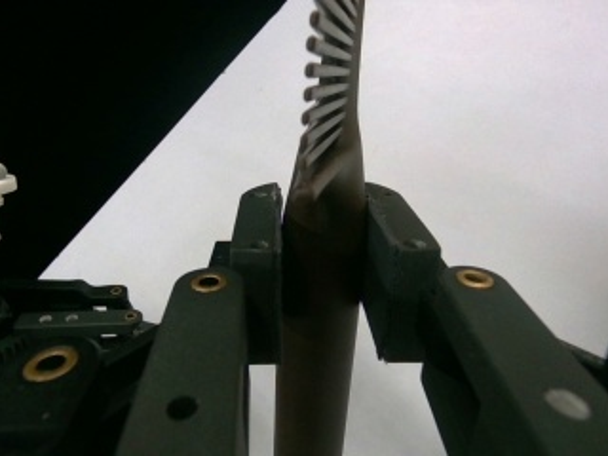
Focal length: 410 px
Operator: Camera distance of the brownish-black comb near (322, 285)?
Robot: ~9.3 cm
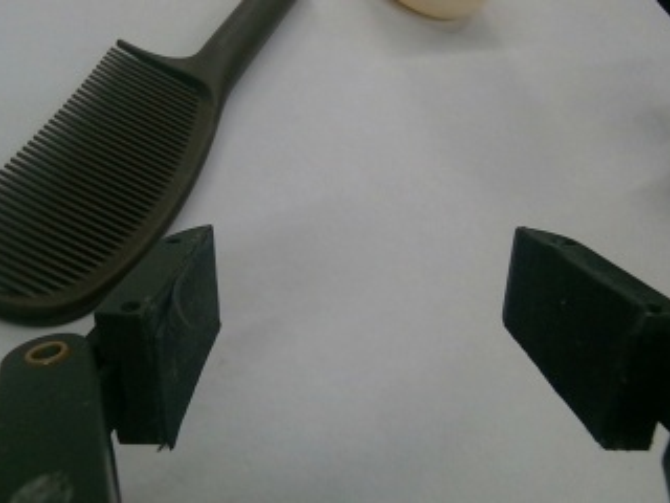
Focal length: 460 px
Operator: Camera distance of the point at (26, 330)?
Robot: ~12.1 cm
